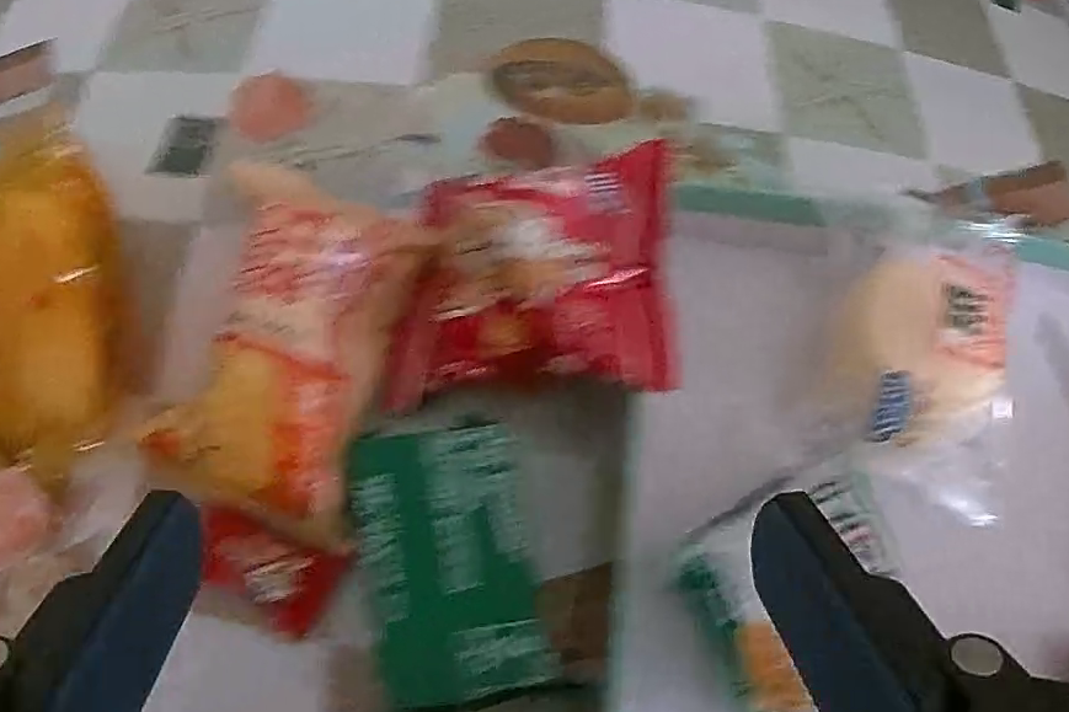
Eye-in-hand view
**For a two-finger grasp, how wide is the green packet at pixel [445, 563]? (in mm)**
40 millimetres.

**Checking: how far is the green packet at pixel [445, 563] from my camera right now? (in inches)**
6.9 inches.

